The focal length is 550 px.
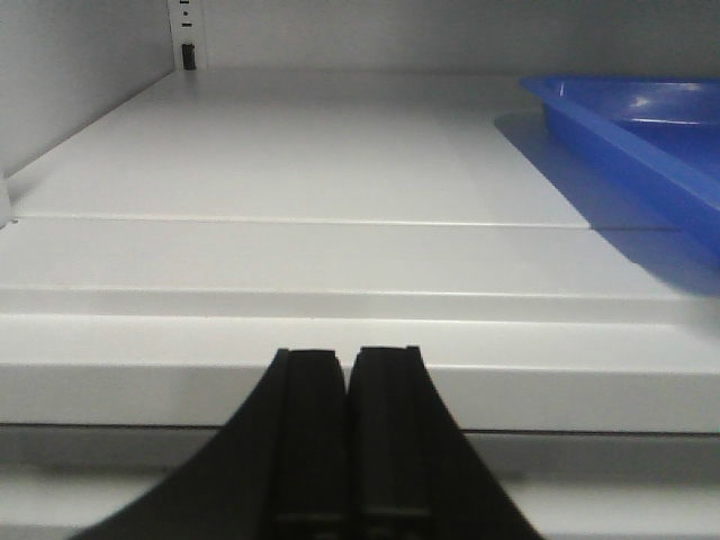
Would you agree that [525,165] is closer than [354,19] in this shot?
Yes

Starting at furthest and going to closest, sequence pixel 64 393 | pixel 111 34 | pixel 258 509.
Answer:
pixel 111 34 > pixel 64 393 > pixel 258 509

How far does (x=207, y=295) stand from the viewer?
182 mm

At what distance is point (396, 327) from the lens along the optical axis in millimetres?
177

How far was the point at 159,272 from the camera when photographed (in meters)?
0.195

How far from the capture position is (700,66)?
55.9 cm

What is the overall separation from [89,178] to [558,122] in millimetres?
256

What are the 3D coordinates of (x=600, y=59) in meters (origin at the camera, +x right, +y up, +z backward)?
(0.252, 0.187, -0.555)

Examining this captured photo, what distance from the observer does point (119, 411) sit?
0.165m

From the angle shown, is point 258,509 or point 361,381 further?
point 361,381

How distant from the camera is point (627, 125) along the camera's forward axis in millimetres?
365

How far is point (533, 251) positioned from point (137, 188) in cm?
18.2

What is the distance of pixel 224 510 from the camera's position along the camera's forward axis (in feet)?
0.216

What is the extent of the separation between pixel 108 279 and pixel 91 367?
4.2 cm

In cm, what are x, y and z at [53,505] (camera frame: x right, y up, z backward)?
(-9.8, -8.6, -18.5)

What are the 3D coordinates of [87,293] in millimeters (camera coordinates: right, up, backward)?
(-84, -15, -181)

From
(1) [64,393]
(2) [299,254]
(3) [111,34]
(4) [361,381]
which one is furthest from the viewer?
(3) [111,34]

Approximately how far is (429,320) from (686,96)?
30.1 cm

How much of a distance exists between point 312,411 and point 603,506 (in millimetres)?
144

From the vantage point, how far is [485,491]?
7.3 centimetres

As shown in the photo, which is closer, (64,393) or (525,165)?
(64,393)

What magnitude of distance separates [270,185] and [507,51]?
1.233 ft

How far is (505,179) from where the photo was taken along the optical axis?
11.19 inches
